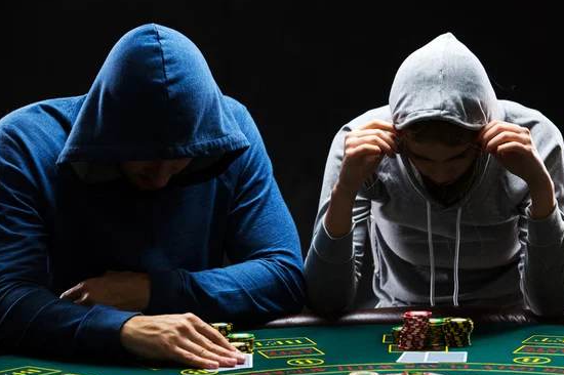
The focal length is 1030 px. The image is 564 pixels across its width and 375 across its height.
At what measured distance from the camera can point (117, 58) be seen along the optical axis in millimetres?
2593

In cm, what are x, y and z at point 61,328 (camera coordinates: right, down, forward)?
(-53, 34, 249)

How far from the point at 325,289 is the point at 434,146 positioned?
1.80ft

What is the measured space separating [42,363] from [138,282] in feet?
1.24

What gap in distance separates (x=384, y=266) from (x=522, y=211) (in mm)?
578

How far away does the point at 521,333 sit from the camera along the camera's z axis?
2.79 meters

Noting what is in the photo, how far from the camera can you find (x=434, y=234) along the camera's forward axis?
3.27 m

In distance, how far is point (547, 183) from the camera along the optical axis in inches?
114

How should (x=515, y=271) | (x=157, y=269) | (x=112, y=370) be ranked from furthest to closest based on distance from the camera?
(x=515, y=271) → (x=157, y=269) → (x=112, y=370)

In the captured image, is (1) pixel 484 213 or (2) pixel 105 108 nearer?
(2) pixel 105 108

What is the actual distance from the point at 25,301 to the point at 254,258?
0.70 metres

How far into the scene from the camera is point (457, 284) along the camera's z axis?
3.30 meters

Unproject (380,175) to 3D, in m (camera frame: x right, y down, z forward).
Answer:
(0.31, -0.04, 3.23)

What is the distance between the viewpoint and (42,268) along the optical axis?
8.79ft

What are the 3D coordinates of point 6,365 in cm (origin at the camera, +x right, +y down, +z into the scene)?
(-66, 42, 247)

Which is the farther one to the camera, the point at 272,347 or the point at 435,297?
the point at 435,297

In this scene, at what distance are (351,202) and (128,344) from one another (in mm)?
892

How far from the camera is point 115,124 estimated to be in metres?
2.57

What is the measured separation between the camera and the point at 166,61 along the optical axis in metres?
2.58

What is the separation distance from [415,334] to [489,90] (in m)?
0.81

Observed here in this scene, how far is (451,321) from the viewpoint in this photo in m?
2.59

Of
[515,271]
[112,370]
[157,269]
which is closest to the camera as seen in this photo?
[112,370]

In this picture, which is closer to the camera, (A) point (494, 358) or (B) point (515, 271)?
(A) point (494, 358)
